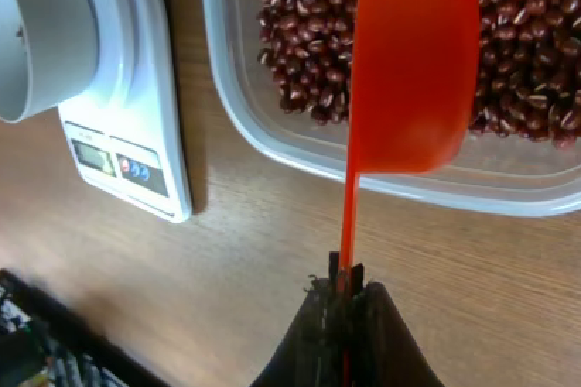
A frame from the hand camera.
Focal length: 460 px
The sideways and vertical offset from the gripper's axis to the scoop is 12 millimetres right and 57 millimetres up.
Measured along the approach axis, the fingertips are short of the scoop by 19 millimetres.
